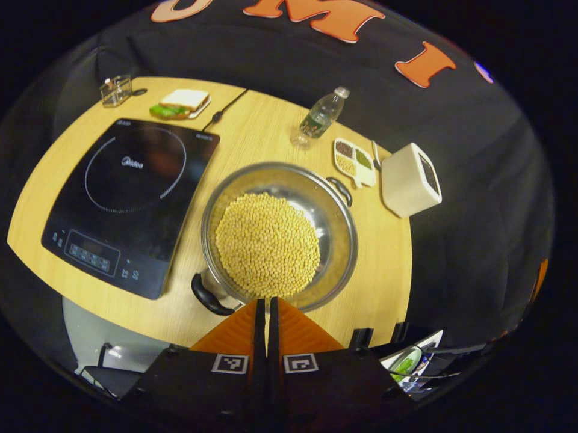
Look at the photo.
Query: Give the pixel coordinates of the cooktop. Don't guess: give 'unknown' if it isn't shown.
Result: [132, 198]
Query: At which pixel can you see the pot, and how far away, in m? Don't guess: give 'unknown' if it isn't shown.
Result: [339, 237], 0.310 m
Query: Distance of the spot at pixel [376, 279] from the lens (m)?
Result: 0.365 m.
